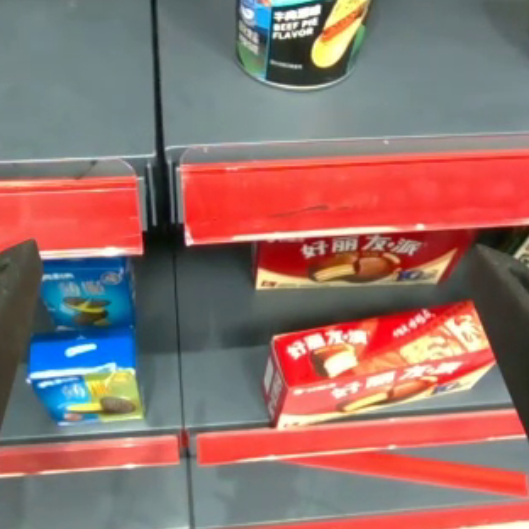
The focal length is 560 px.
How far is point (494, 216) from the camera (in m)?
0.29
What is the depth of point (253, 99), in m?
0.30
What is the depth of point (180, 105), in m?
0.29
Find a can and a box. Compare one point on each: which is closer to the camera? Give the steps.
Can: pixel (306, 9), depth ≈ 27.6 cm
Box: pixel (350, 368), depth ≈ 52.9 cm
Compare the depths: 27.6 < 52.9
Closer to the camera: can
